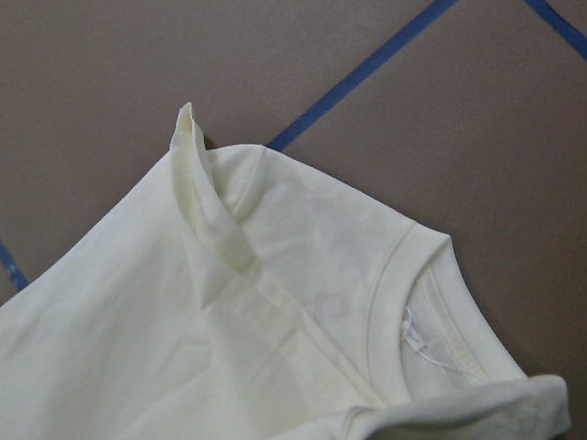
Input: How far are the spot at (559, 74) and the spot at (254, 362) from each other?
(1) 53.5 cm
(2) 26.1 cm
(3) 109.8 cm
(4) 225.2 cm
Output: 2
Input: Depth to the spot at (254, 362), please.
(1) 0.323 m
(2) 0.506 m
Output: 1
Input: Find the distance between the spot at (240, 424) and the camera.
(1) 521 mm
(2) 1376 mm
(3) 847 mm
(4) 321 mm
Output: 4
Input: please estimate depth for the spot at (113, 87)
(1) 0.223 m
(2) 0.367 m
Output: 2
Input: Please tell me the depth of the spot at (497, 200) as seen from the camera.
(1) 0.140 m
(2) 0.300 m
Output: 2
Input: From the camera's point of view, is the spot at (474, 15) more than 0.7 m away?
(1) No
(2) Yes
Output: 1
